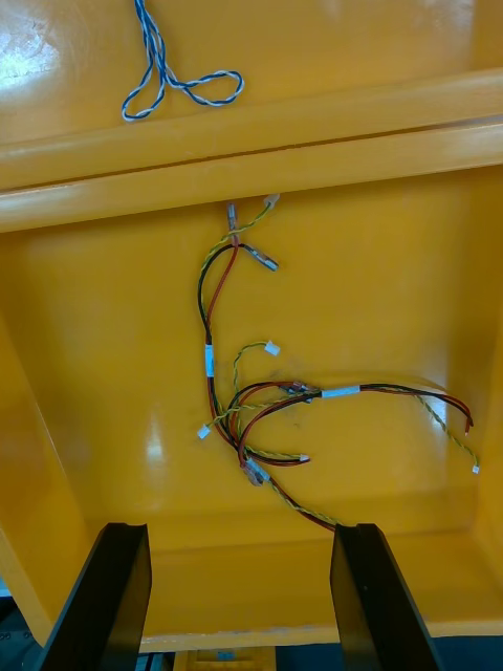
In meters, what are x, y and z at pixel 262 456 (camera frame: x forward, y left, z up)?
(0.285, -0.014, -0.084)

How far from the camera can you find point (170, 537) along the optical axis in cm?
32.4

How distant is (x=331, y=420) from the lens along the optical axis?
273mm

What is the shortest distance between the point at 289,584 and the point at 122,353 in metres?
0.20

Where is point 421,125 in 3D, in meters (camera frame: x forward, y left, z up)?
(0.145, -0.063, 0.074)

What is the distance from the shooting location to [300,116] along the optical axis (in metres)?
0.14

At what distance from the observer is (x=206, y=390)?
265mm

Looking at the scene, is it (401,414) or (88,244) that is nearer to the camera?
(88,244)

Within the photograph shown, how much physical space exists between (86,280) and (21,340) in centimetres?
6.1

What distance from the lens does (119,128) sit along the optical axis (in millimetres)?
150

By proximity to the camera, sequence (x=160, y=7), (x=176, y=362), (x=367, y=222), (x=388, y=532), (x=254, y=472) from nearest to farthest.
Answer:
1. (x=160, y=7)
2. (x=367, y=222)
3. (x=176, y=362)
4. (x=254, y=472)
5. (x=388, y=532)

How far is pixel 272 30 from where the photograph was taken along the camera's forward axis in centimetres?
18.6

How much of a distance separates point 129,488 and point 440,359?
0.23 metres

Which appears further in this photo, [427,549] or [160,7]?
[427,549]

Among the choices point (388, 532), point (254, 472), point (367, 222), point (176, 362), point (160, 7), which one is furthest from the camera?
point (388, 532)

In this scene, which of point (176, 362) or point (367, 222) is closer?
point (367, 222)

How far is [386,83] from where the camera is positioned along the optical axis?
0.636 feet

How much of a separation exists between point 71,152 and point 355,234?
0.472 feet

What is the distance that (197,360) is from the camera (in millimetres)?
256

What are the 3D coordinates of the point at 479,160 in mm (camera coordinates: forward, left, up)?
(149, -86, 63)

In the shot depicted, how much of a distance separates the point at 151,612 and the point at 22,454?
0.14m

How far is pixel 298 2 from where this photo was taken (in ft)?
0.60

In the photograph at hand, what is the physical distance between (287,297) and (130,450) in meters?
0.15
